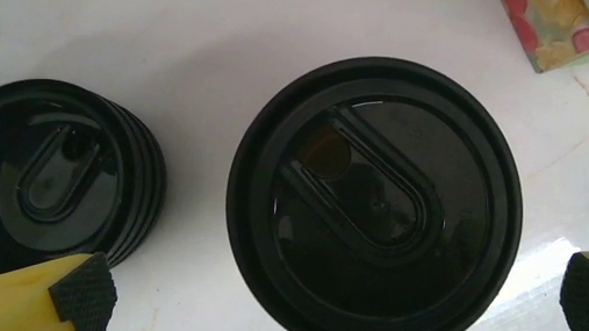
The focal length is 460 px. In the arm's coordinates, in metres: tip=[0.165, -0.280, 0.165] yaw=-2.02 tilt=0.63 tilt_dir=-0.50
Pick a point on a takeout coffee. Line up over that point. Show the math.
Takeout coffee: pixel (372, 206)
Spot straight below the gripper: (330, 253)
Offset right in the image ≈ 0.013 m
Offset up in the image ≈ 0.013 m
Image right, in the arm's axes = (cos(yaw), sin(yaw)) = (cos(-2.02), sin(-2.02)) = (-0.434, -0.901)
Image up, in the arm's axes = (-sin(yaw), cos(yaw)) = (0.901, -0.434)
Move = offset right × image right + offset up × image up = 0.013 × (-0.434, -0.901) + 0.013 × (0.901, -0.434) = (0.006, -0.017) m
New position = tip + move = (0.165, -0.280) + (0.006, -0.017) = (0.171, -0.297) m
Distance to move = √(0.006² + (-0.017)²) = 0.018 m
Lined up before the move (within 0.02 m)? 0.018 < 0.02, so yes
